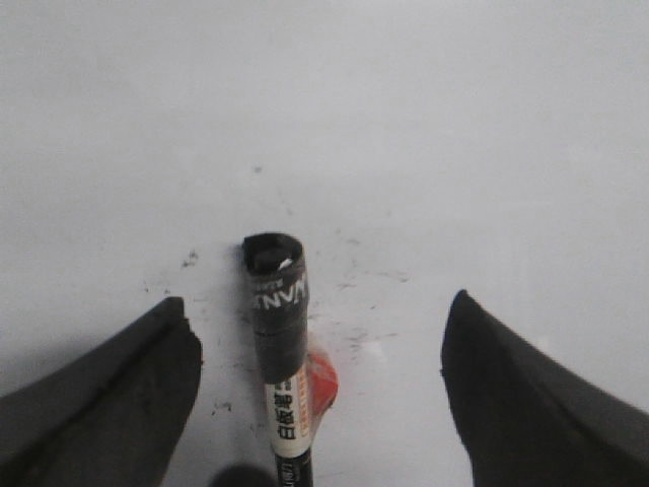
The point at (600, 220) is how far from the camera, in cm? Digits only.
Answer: 18.4
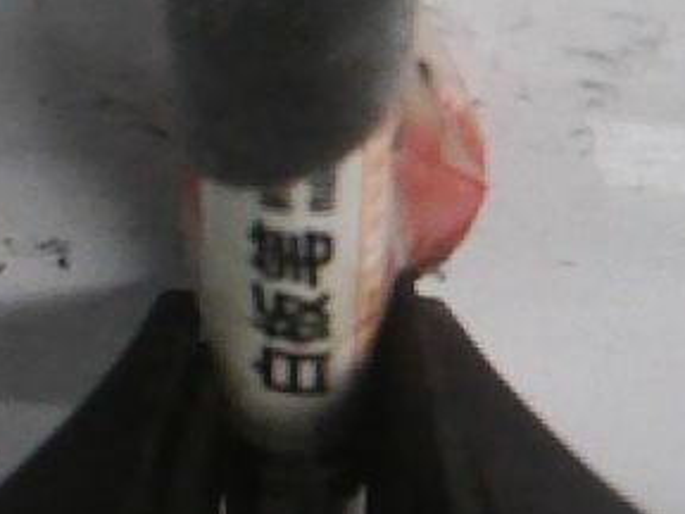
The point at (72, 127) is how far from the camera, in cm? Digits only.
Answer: 11.0
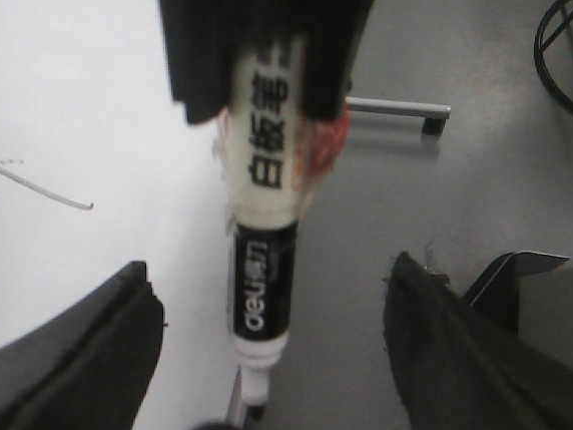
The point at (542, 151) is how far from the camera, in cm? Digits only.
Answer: 126.2
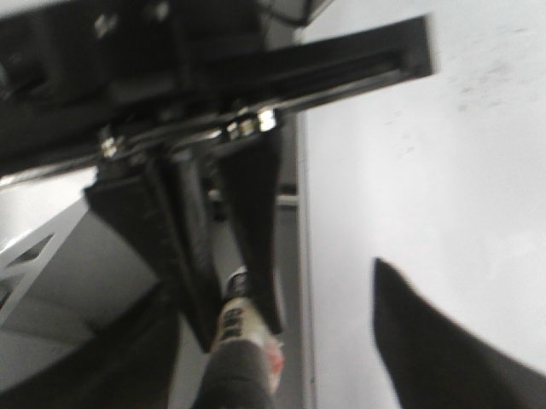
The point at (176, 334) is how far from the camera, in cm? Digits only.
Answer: 11.0
